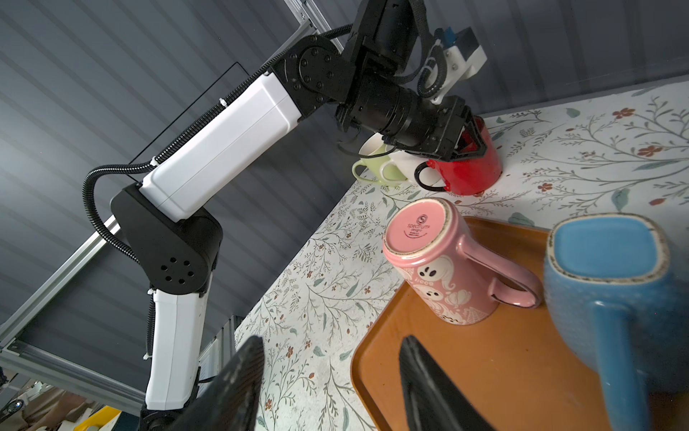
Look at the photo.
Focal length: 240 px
[request] To get farther from the blue mug @ (613, 271), which way should the gripper slide sideways in the camera's view, left or right?
[reply] Left
[request] Reading the photo right to left like a line of Arabic text, do you come to the handle @ (618, 380) before or after the photo's centre?
[reply] Before
[request] In top-left-origin pixel coordinates, is the y of the handle @ (618, 380) minus the y of the blue mug @ (613, 271) negative or positive?
[reply] Positive
[request] Taking image rows numbered from the bottom, is the row of the blue mug @ (613, 271) minus the row of the handle @ (618, 380) positive or negative?
[reply] Positive
